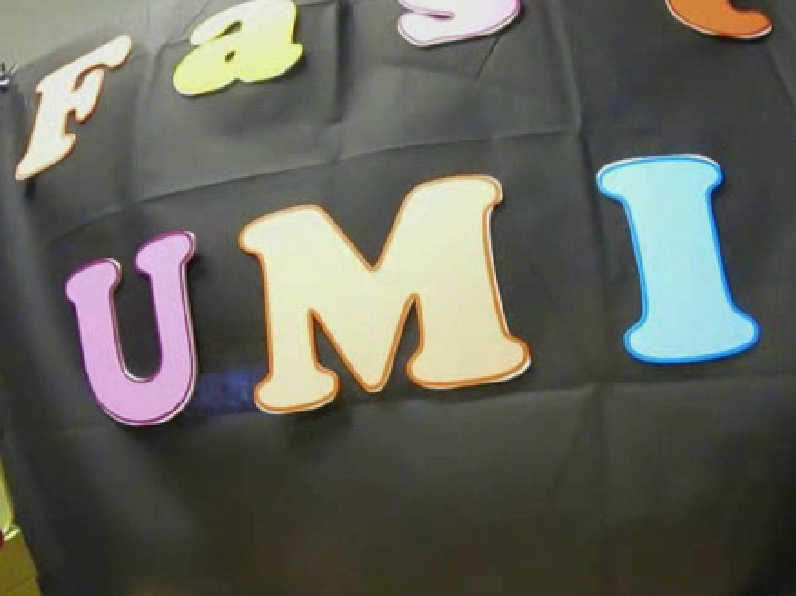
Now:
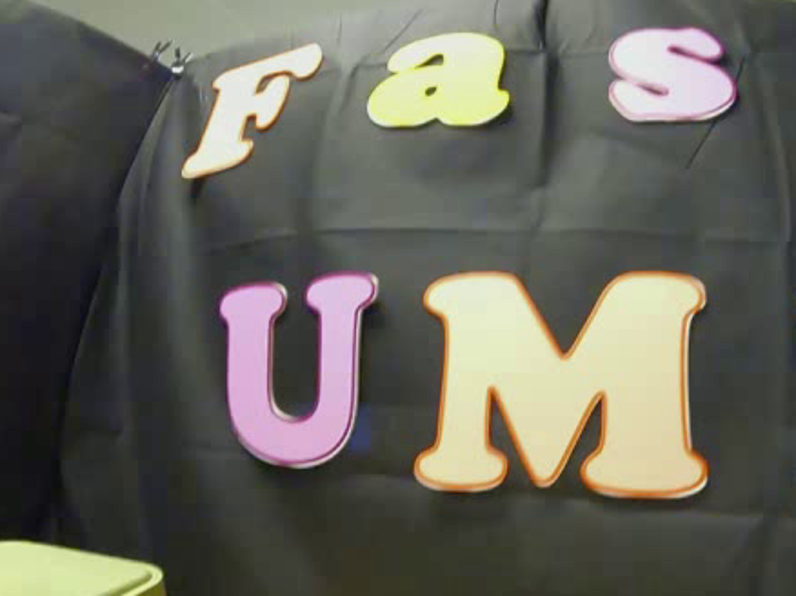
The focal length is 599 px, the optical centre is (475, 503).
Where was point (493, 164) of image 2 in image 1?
[293, 109]
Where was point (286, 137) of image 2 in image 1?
[103, 123]
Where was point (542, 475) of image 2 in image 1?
[371, 381]
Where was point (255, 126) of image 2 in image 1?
[75, 119]
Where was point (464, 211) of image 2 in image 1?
[270, 157]
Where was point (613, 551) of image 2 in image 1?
[457, 444]
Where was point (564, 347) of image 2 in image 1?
[372, 260]
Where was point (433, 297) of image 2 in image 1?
[246, 238]
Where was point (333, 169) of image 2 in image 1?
[148, 144]
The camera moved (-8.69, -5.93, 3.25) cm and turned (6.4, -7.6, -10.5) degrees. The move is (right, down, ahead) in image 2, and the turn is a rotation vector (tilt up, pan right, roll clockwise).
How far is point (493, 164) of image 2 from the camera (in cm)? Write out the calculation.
Match in image 1: (293, 109)
Lens distortion: too large to triangulate
Depth ≈ 72.7 cm
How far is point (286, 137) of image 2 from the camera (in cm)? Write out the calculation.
Match in image 1: (103, 123)
Lens distortion: too large to triangulate
Depth ≈ 82.3 cm
